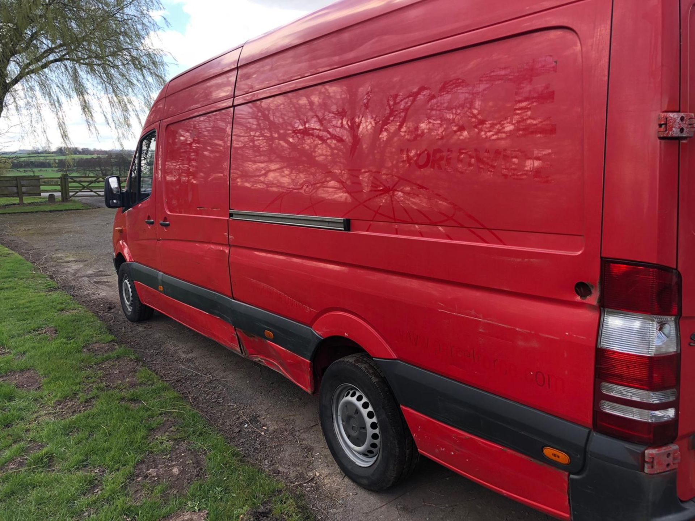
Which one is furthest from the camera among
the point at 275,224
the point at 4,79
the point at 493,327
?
the point at 4,79

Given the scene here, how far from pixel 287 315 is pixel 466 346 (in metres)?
1.38

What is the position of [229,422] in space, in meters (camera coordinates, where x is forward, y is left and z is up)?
(3.46, 0.85, -1.16)

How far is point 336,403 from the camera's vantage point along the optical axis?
287 cm

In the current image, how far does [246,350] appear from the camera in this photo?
3.69 m

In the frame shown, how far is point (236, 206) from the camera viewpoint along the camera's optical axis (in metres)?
3.48

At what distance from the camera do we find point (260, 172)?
126 inches

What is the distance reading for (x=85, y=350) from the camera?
4.74 metres

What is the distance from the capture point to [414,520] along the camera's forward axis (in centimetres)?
247

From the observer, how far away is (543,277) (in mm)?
1763

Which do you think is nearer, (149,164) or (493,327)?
(493,327)

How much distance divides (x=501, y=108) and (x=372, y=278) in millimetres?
1017

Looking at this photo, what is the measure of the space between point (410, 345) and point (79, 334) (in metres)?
4.27

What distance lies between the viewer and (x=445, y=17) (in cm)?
205

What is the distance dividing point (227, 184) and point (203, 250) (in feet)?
2.31

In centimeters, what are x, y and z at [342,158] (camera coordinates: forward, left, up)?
(257, 2, 54)

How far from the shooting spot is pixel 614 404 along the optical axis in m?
1.65

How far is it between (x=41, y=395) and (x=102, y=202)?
2090 cm

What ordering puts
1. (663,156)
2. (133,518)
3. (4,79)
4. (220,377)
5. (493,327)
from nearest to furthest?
(663,156) → (493,327) → (133,518) → (220,377) → (4,79)

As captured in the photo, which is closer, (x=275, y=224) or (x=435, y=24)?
(x=435, y=24)

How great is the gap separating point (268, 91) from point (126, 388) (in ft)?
8.59

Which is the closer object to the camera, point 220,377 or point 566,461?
point 566,461

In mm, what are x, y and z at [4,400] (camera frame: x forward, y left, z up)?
(3662, 2599, -1064)
